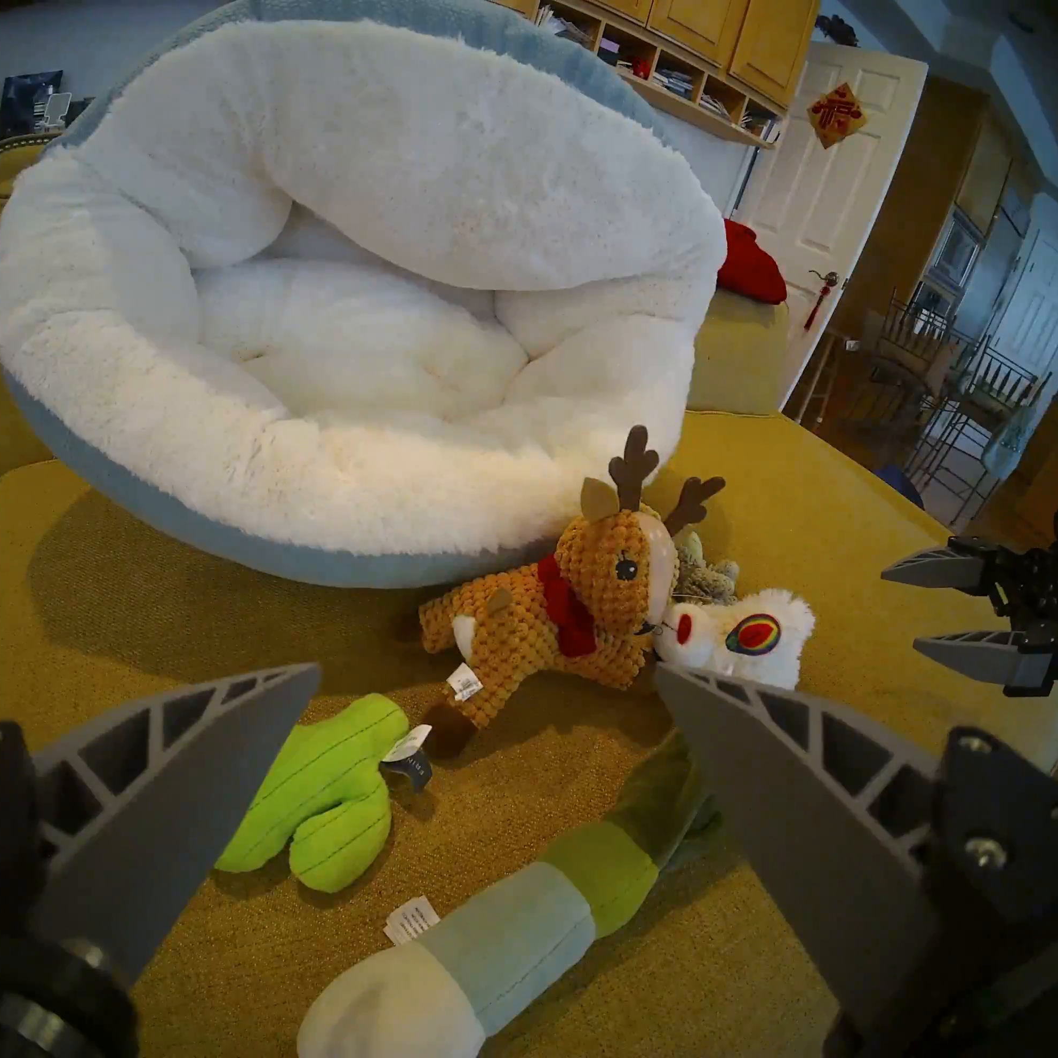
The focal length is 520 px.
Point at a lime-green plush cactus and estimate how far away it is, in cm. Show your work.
Location: (323, 795)
Edges: (291, 869), (387, 698)
Apparent span = √((387 - 291)² + (869 - 698)²) = 196 px
Physical span ≈ 8.6 cm
Depth = focal length · physical span / apparent span = 520 · 8.6 / 196 = 22.8 cm
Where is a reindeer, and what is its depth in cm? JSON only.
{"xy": [579, 611], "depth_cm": 28.2}
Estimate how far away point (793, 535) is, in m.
0.552
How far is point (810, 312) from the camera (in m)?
2.278
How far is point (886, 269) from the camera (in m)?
2.586
